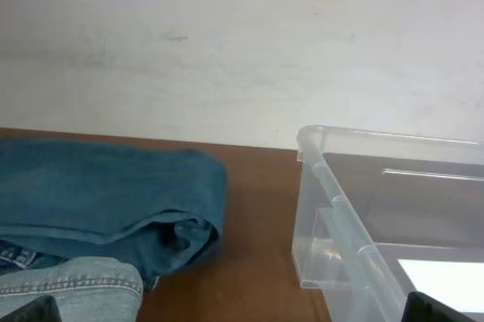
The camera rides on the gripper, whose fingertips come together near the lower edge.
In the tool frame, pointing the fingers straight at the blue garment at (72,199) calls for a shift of 0.157m to the left and 0.086m down.
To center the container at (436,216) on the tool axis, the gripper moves 0.228m to the right and 0.130m down.
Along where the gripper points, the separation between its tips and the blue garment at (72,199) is 0.228m.
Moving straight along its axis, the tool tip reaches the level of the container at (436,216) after 0.271m.
